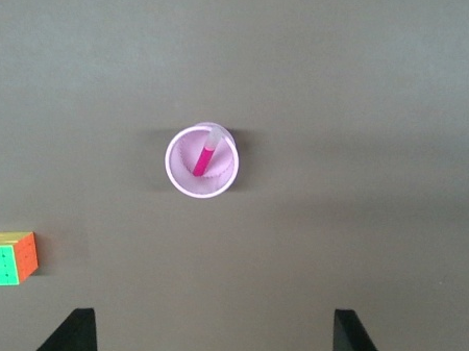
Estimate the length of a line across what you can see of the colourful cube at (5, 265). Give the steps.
Physical size ~ 7.8 cm
Edge pixels: (1, 233), (8, 284)
Apparent size = sqrt((8 - 1)**2 + (284 - 233)**2) = 51 px
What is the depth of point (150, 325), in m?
0.647
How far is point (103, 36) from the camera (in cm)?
55.3
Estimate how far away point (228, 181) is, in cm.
50.0
